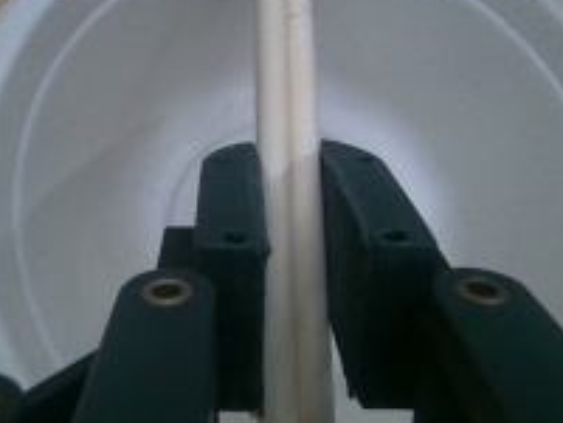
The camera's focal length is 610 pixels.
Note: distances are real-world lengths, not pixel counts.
Going straight from point column 204, row 322 to point column 102, row 303 covers 7 cm.
From the lens, point column 361, row 181 is about 9 cm away.
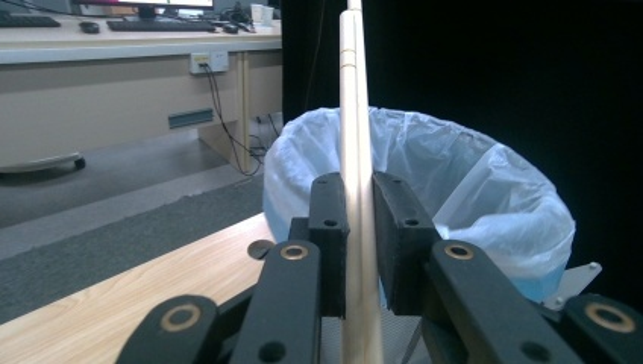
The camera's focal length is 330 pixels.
Going straight from point column 252, row 29 to point column 366, row 166 covers 173 cm.
From the lens, point column 46, row 241 is about 129 cm away.
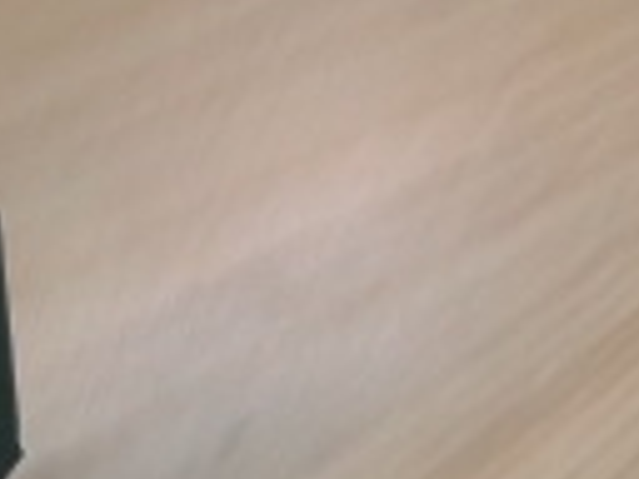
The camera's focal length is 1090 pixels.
Going straight from point column 531, row 232 to point column 132, row 476 covers 7 cm.
From the lens, point column 192, row 316 is about 15 cm away.
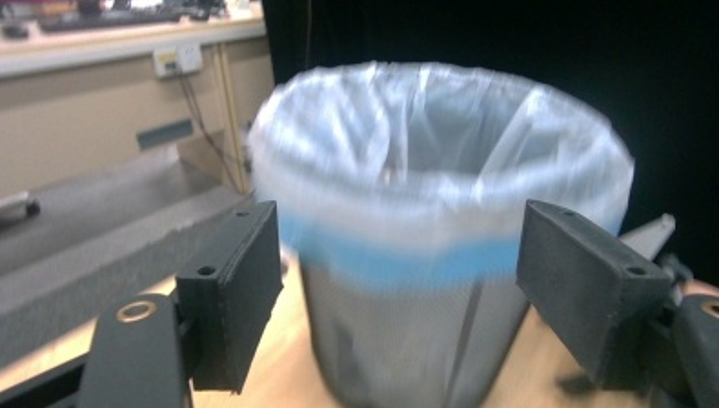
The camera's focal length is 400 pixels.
Going straight from point column 60, row 221 to point column 374, row 133 covers 178 cm.
From the lens, point column 374, row 133 is about 37 cm away.
